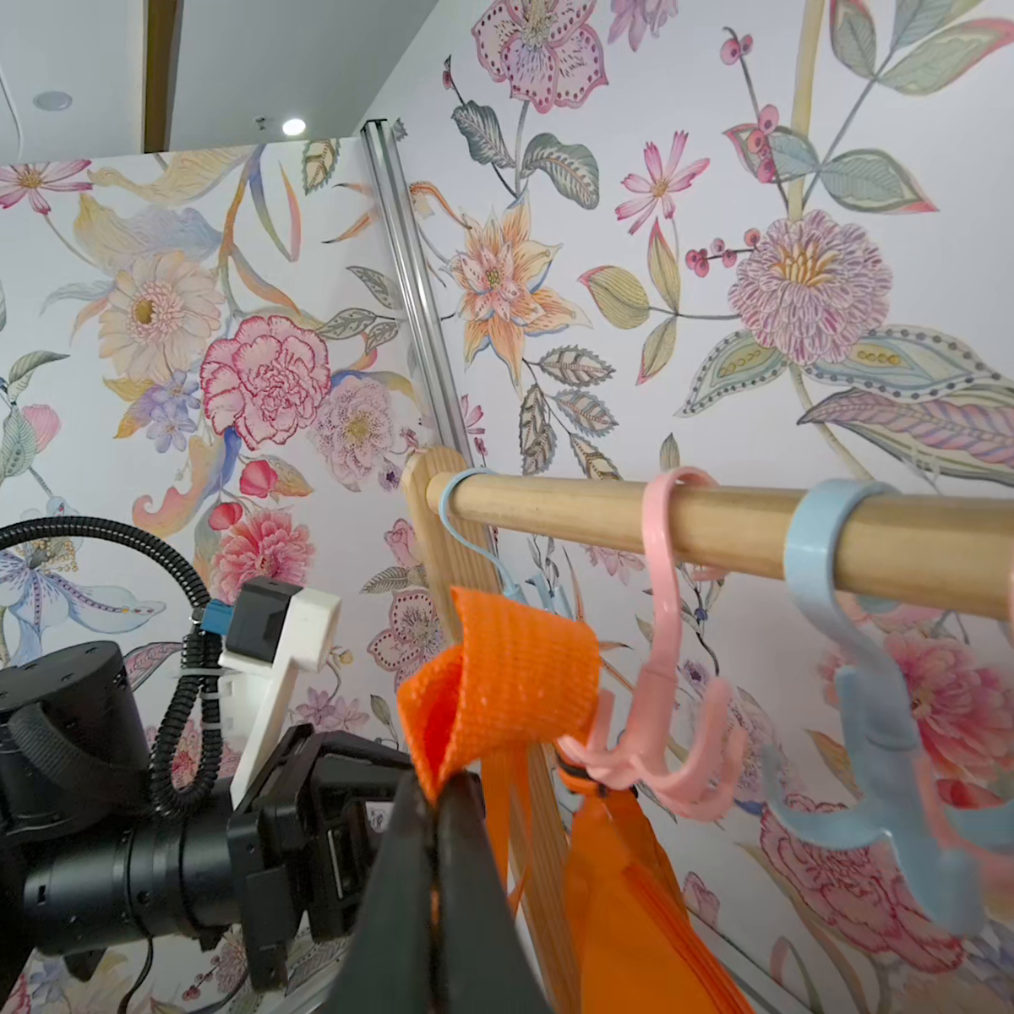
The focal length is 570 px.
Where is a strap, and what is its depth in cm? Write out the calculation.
Position in the image: (98, 779)
Edges: (8, 720), (145, 804)
Size in pixels = √((145 - 8)² + (804 - 720)²) = 161 px
True size ≈ 6.7 cm
Distance from the camera = focal length × true size / size in pixels = 570 × 6.7 / 161 = 23.7 cm
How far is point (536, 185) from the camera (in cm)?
55.6
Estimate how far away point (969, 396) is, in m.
0.326
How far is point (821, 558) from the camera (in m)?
0.161
